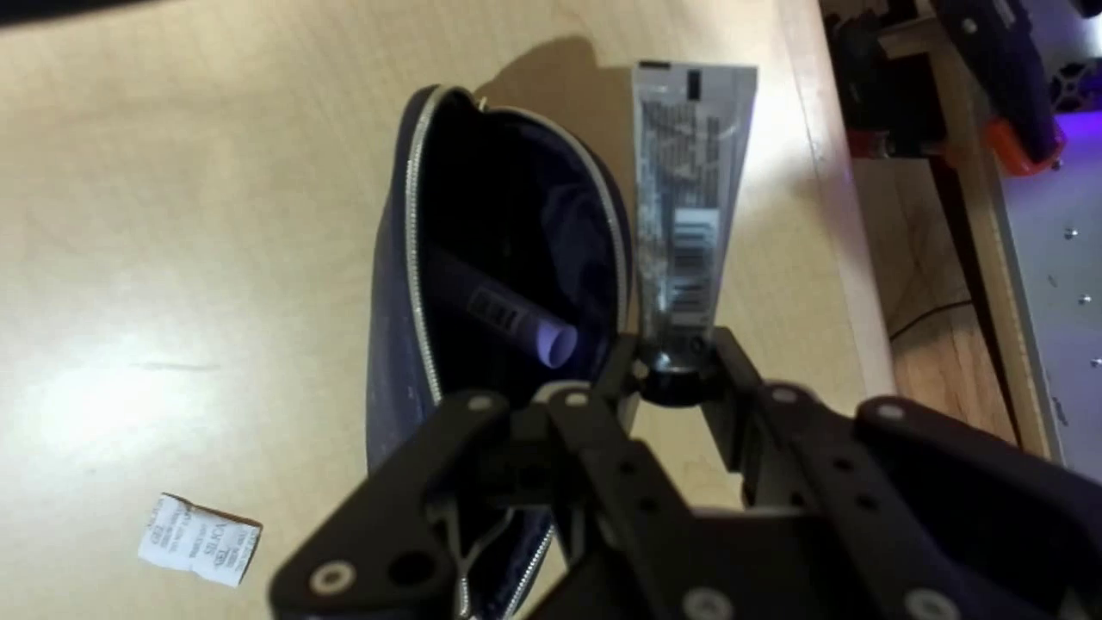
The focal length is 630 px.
The actual length of the small white silica packet is close to 51 mm.
Side to side, the width of the small white silica packet is about 32 mm.
The depth of the small white silica packet is 312 mm.
